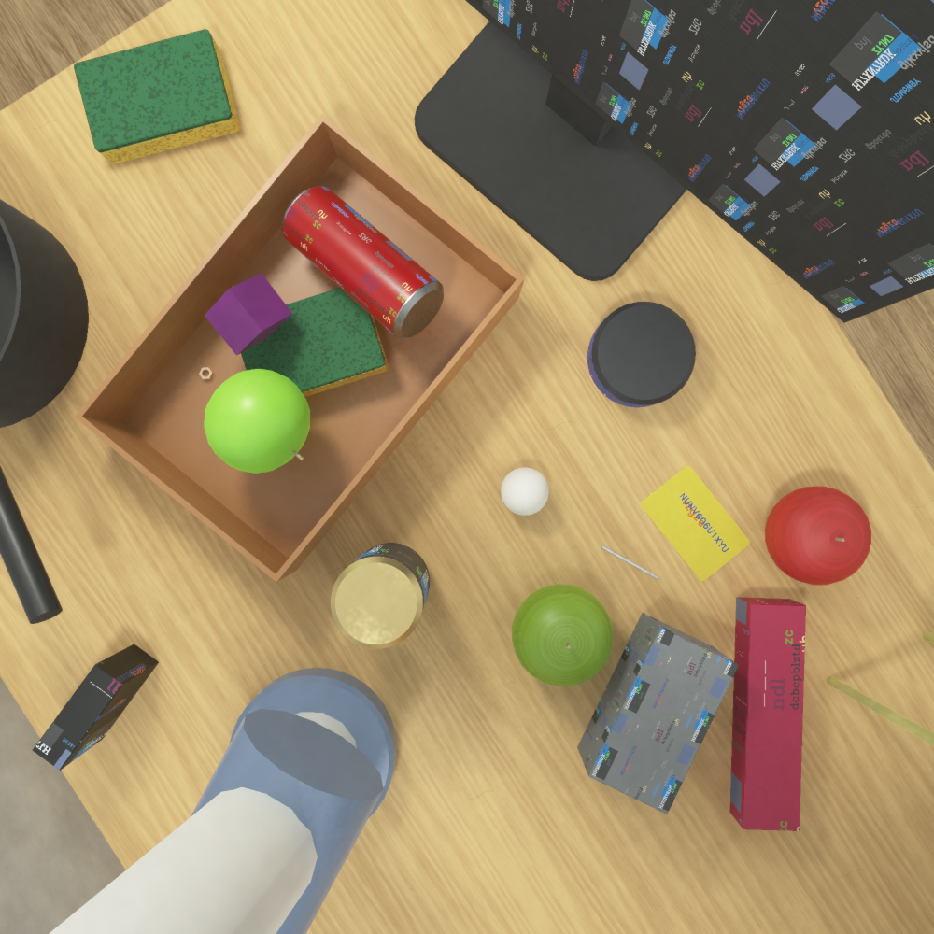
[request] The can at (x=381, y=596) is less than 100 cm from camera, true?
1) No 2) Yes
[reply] 2)
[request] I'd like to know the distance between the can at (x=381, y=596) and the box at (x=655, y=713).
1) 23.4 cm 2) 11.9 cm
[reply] 1)
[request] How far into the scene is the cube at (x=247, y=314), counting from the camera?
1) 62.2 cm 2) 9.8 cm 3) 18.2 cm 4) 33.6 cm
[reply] 1)
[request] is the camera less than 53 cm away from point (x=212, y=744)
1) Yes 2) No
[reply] 2)
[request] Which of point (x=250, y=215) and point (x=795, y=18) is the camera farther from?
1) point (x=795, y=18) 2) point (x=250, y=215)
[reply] 2)
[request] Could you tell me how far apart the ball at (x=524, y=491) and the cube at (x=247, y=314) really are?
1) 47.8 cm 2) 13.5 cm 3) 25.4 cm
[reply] 3)
